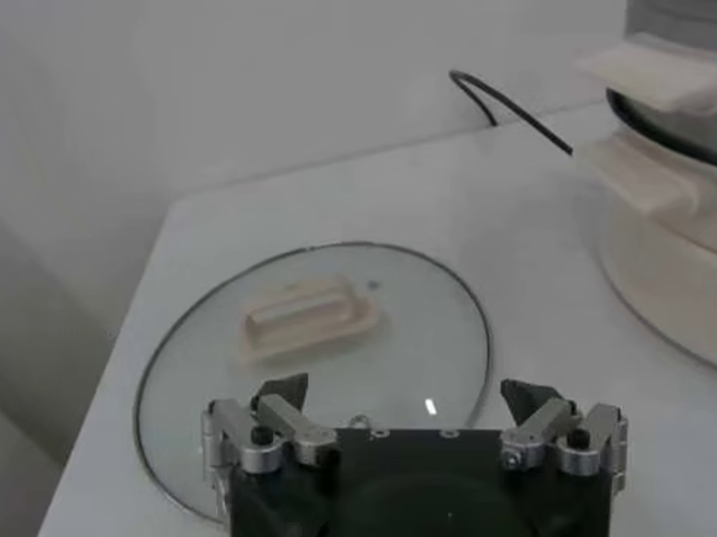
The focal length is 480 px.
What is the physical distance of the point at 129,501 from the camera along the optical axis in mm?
325

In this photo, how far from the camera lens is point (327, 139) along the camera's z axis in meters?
0.650

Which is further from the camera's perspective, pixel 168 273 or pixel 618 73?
pixel 168 273

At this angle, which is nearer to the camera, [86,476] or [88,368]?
[86,476]

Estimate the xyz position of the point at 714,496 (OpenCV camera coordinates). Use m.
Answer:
(0.196, 0.126, 0.252)

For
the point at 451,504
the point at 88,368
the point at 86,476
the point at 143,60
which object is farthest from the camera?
the point at 88,368

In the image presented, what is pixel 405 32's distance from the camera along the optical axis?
58.4 cm

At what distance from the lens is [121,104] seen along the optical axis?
0.590 metres

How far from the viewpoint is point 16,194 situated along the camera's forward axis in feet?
2.085

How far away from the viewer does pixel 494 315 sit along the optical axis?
38.8cm

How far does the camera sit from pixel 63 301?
73.8 cm

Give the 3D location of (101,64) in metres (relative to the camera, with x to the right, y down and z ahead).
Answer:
(-0.295, -0.234, 0.564)

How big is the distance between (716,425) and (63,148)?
0.715 meters

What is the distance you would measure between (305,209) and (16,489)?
21.18 inches

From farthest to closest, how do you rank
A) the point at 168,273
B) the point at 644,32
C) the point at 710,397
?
the point at 168,273
the point at 710,397
the point at 644,32

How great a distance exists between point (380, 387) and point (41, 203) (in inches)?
21.76

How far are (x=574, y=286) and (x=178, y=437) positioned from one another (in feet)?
1.088

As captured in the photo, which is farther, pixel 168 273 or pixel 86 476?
pixel 168 273

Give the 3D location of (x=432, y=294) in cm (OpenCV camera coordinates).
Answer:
(6.5, 2.2, 41.3)

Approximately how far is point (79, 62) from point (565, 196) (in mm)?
564

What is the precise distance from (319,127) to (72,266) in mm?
409

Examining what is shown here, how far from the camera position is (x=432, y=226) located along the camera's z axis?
0.500m

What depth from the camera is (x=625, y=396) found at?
0.310 meters
